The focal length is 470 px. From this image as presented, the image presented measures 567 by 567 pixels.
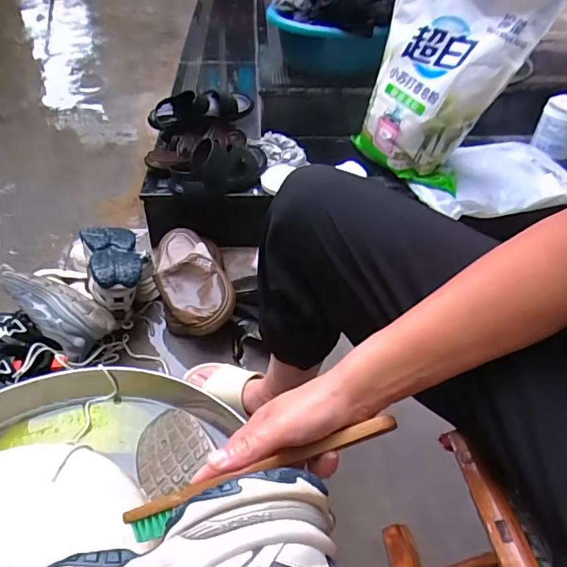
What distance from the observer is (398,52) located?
1.058m

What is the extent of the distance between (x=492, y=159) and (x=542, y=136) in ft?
0.442

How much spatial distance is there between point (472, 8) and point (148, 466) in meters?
1.007

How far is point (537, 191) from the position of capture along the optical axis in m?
1.129

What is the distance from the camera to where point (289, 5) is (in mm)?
1211

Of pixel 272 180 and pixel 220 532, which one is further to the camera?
pixel 272 180

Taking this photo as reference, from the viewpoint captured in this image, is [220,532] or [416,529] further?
[416,529]

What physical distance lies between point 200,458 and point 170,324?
399mm

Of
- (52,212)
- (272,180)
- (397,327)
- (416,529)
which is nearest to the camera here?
(397,327)

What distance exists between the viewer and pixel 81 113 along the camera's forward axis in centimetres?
194.6

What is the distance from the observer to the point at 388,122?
107.3 cm

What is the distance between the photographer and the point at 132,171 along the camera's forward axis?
1432 millimetres

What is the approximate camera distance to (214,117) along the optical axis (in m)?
1.168

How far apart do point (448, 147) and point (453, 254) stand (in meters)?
0.701

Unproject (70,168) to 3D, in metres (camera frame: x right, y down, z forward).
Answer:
(-0.670, -0.361, 1.423)

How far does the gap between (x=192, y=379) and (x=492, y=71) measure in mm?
824

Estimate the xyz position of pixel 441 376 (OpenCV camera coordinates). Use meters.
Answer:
(0.122, 0.072, 0.385)

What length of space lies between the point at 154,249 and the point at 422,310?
2.932 feet

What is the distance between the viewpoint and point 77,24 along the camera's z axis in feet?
7.761

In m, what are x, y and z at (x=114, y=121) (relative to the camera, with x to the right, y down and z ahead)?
(-0.738, -0.707, 1.989)

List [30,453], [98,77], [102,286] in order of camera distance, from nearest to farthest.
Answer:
[30,453], [102,286], [98,77]

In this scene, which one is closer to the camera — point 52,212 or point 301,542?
point 301,542

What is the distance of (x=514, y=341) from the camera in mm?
382
